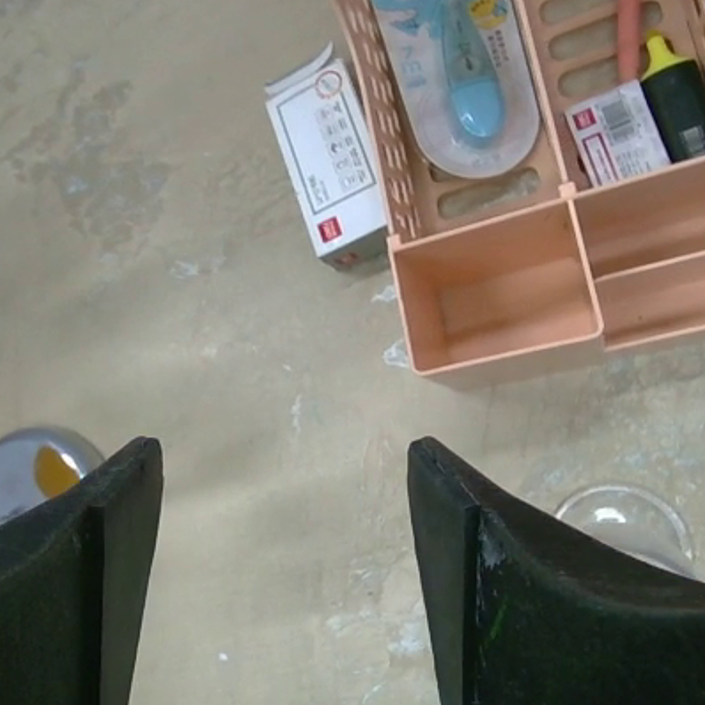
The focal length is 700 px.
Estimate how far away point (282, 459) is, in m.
0.44
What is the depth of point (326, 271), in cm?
44.3
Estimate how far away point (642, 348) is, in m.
0.33
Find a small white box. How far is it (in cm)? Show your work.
Pixel: (310, 103)
Opposite edges: (300, 68), (364, 259)
Size in the image = √((364 - 300)² + (259 - 68)²) = 201 px
Real size ≈ 12.7 cm
Depth = focal length · real size / size in the image = 700 · 12.7 / 201 = 44.2 cm
